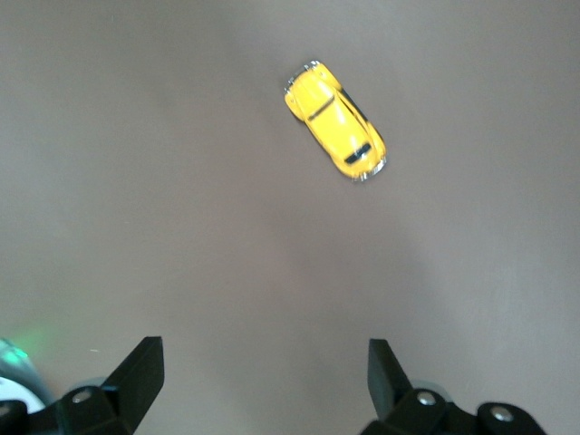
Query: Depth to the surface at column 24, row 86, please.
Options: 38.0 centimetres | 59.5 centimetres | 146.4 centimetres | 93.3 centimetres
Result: 38.0 centimetres
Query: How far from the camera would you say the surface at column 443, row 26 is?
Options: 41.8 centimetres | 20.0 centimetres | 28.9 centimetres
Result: 28.9 centimetres
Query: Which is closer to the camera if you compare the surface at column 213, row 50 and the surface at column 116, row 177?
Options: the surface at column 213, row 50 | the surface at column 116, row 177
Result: the surface at column 213, row 50
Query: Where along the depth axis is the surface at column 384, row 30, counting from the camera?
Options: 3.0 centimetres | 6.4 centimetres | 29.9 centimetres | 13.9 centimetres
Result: 29.9 centimetres
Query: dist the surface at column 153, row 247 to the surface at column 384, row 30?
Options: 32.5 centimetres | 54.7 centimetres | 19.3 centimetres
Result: 32.5 centimetres
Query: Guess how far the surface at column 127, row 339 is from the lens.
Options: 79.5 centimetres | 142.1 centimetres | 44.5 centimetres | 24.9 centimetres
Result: 44.5 centimetres
